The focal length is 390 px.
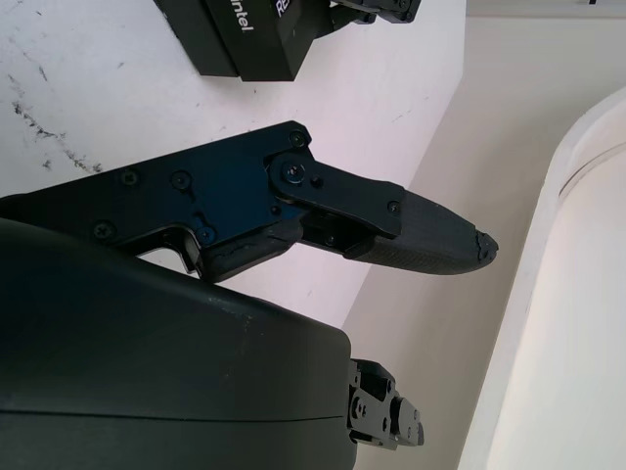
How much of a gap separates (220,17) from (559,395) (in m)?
1.02

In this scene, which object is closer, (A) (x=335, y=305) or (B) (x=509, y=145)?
(A) (x=335, y=305)

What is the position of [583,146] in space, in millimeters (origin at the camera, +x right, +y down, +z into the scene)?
(670, -229, 971)

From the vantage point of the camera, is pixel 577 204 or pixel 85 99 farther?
pixel 577 204

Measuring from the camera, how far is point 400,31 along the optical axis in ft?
1.89

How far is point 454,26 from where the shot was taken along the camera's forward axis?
2.646ft

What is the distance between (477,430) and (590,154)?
0.82 metres

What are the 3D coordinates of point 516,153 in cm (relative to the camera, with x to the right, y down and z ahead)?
(63.1, -26.8, 123.0)

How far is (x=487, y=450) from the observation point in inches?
27.86

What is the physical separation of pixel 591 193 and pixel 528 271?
0.44 metres

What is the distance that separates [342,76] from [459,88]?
3.701ft

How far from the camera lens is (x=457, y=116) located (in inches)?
53.87

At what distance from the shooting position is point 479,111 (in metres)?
1.35

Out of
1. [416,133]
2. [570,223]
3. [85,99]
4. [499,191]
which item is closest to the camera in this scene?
[85,99]

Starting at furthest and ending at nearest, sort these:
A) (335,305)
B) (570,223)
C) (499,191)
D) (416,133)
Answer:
(499,191) → (570,223) → (416,133) → (335,305)

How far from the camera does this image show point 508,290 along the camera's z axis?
3.412ft

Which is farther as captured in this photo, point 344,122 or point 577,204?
point 577,204

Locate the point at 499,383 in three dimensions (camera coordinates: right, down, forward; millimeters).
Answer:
(352, 290, 753)

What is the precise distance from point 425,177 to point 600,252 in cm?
53.3

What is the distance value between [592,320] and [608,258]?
17.5 cm

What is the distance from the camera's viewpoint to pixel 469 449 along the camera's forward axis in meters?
0.71

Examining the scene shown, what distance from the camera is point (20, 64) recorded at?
0.19 metres

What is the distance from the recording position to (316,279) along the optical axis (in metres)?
0.59
